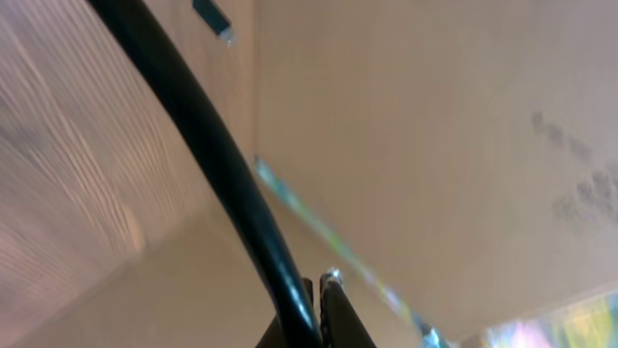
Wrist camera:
the surface at (583, 206) depth value - 45 centimeters
closest to lens, the surface at (474, 317) or the surface at (491, 220) - The surface at (491, 220)
camera distance difference the surface at (270, 142) vs the surface at (257, 246) - 90 centimeters
distance camera to the surface at (255, 35) - 73 centimeters
d(the surface at (255, 35), the surface at (257, 246)) - 73 centimeters
depth of the surface at (314, 95) - 71 centimeters
